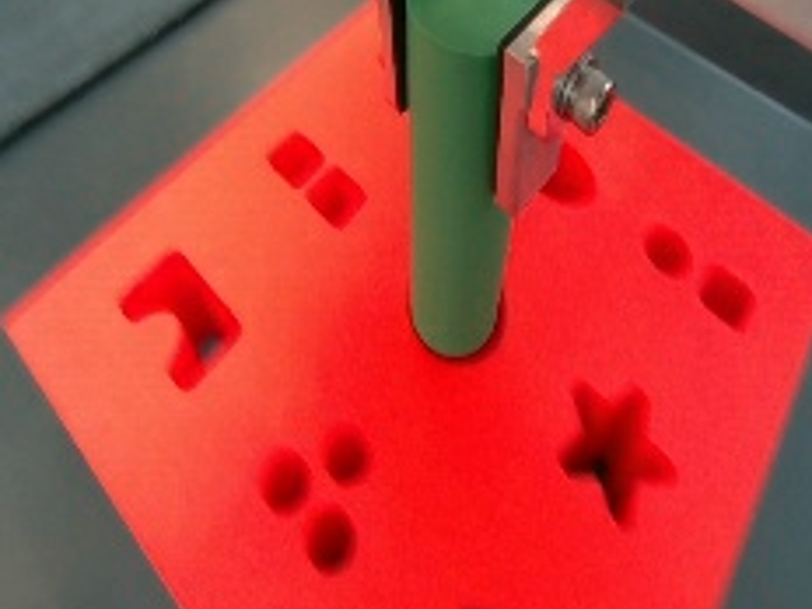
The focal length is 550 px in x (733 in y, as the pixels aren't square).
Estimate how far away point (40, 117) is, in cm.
30.7
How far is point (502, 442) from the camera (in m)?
0.179
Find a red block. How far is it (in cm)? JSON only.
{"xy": [327, 502], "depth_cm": 16.9}
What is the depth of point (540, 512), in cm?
16.9
